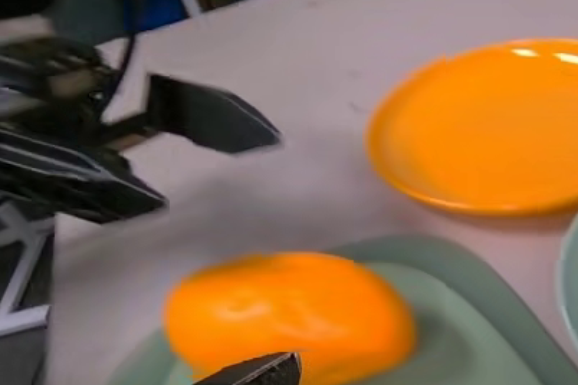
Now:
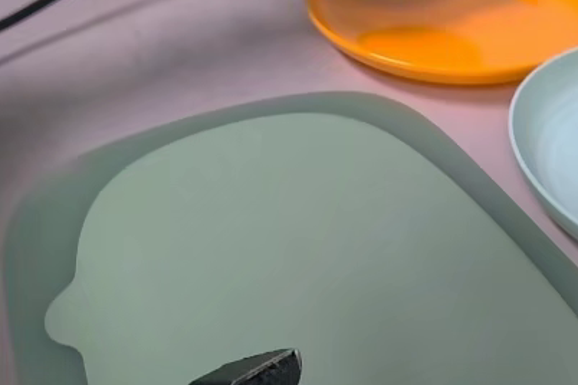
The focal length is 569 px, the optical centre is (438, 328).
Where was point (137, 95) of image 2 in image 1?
[217, 252]
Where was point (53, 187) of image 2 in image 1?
[141, 358]
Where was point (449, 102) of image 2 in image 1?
[505, 239]
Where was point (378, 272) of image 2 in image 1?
out of view
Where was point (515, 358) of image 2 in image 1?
out of view
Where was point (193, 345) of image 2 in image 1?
out of view
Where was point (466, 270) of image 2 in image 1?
out of view
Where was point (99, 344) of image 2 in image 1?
out of view
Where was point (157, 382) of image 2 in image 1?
out of view
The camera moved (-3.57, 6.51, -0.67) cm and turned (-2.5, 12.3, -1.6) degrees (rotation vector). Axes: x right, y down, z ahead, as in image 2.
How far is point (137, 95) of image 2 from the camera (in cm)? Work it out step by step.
In image 1: (217, 252)
Lens distortion: small
With the camera's turn undone = (217, 252) rotated by (2.5, -12.3, 1.6) degrees = (62, 207)
Shift in y = 207 - 95 = 112 px
Pixels from centre = 207 - 328 = -121 px
Depth = (focal length * move down - pixels from centre * move ahead) / shift = (569 * 6.51 - (-121) * (-0.67)) / 112 = (3704.19 - 81.07) / 112 = 3623.12 / 112 = 32.3 cm
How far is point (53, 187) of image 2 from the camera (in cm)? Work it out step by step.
In image 1: (141, 358)
Lens distortion: small
With the camera's turn undone = (141, 358) rotated by (2.5, -12.3, 1.6) degrees = (-37, 324)
Shift in y = 324 - 187 = 137 px
Pixels from centre = 324 - 328 = -4 px
Depth = (focal length * move down - pixels from centre * move ahead) / shift = (569 * 6.51 - (-4) * (-0.67)) / 137 = (3704.19 - 2.68) / 137 = 3701.51 / 137 = 27.0 cm
